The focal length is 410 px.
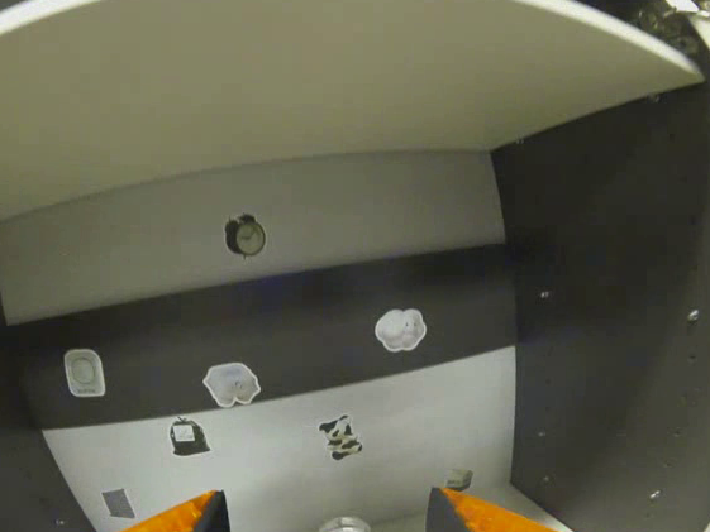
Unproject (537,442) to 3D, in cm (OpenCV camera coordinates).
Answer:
(19.8, 20.2, 35.8)

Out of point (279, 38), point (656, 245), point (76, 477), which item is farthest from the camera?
point (76, 477)

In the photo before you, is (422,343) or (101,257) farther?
(422,343)

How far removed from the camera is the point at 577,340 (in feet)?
1.00

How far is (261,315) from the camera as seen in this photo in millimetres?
326

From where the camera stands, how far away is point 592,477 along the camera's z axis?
0.876 ft

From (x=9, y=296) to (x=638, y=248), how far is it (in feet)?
1.65

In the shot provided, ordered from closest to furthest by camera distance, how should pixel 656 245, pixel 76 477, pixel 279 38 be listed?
pixel 279 38
pixel 656 245
pixel 76 477

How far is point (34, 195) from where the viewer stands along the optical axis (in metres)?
0.24

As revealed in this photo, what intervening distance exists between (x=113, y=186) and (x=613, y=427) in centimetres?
46.6

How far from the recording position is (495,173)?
39.0cm

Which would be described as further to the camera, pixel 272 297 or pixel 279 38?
pixel 272 297

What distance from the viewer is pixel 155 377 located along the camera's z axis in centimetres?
29.9

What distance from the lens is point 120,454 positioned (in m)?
0.28

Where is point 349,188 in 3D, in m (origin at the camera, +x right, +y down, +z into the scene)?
(-0.004, -0.078, 0.352)

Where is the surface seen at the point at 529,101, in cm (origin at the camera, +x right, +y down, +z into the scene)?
(12.2, -13.4, 24.3)

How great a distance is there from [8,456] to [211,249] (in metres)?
0.27

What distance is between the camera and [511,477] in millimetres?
401

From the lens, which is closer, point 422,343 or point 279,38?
point 279,38

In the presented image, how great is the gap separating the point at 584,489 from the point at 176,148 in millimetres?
466

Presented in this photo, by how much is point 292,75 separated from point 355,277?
8.22 inches

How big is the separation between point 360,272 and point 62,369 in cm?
28.3

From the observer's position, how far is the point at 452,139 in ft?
1.10
